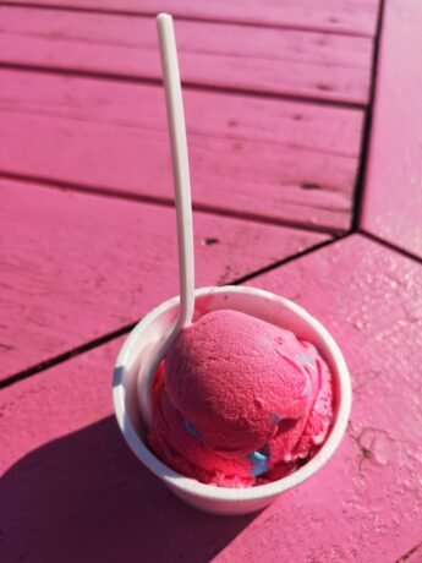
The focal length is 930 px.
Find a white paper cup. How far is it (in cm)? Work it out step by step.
Position in the image: (264, 312)
Opposite edges: (127, 439), (333, 339)
Span in the image = √((333 − 127)² + (439 − 339)²) = 229 px
Actual span ≈ 9.3 cm
Distance = focal length × actual span ÷ span in the image = 930 × 9.3 ÷ 229 = 37.8 cm
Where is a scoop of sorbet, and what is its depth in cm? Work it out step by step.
Position in the image: (239, 400)
Opposite edges: (153, 422), (329, 381)
Span in the image = √((329 − 153)² + (422 − 381)²) = 181 px
Actual span ≈ 6.9 cm
Distance = focal length × actual span ÷ span in the image = 930 × 6.9 ÷ 181 = 35.5 cm
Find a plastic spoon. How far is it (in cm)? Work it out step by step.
Position in the image: (182, 208)
Opposite edges: (149, 425), (171, 17)
Span in the image = √((171 − 149)² + (425 − 17)²) = 409 px
Actual span ≈ 14.2 cm
Distance = focal length × actual span ÷ span in the image = 930 × 14.2 ÷ 409 = 32.3 cm
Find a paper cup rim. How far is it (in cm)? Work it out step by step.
Position in the image: (228, 491)
Opposite edges: (118, 420), (350, 400)
Span in the image = √((350 − 118)² + (420 − 400)²) = 233 px
Actual span ≈ 8.8 cm
Distance = focal length × actual span ÷ span in the image = 930 × 8.8 ÷ 233 = 35.1 cm
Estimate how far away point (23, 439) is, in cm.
41.3
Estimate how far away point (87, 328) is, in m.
0.45
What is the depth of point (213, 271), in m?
0.48
